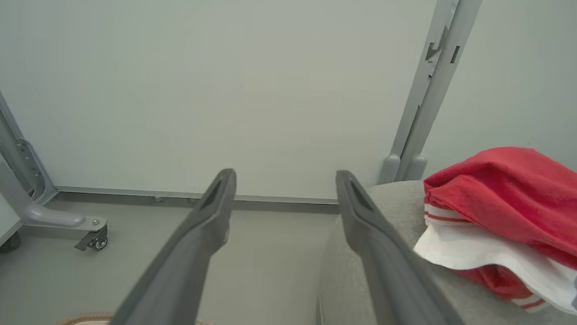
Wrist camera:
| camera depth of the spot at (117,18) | 46 cm. |
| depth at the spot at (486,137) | 61 cm. |
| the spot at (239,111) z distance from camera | 58 cm. |
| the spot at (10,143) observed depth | 58 cm. |
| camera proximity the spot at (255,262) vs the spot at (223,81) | The spot at (223,81). |
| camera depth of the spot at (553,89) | 54 cm. |
